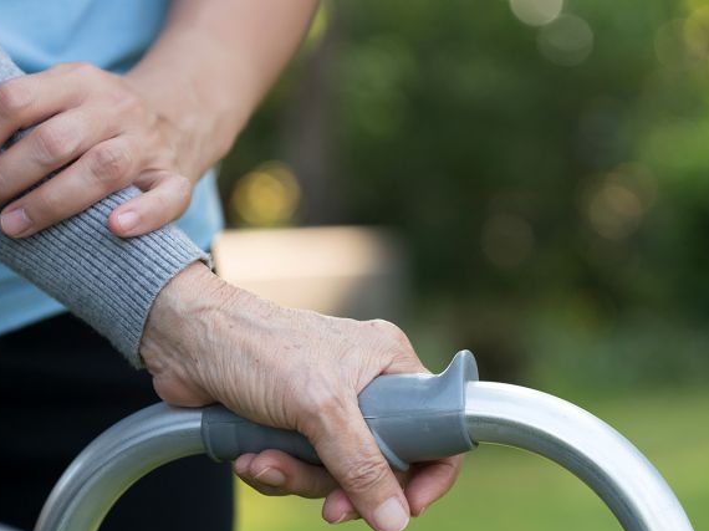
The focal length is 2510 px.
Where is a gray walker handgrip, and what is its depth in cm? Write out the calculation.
Pixel: (387, 412)
Edges: (202, 440), (463, 408)
Span in pixels = √((463 − 202)² + (440 − 408)²) = 263 px
Physical span ≈ 11.5 cm
Depth = focal length × physical span / span in pixels = 2510 × 11.5 / 263 = 109.8 cm
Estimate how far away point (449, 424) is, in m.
1.082
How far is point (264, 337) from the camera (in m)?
1.123
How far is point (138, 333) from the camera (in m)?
1.175
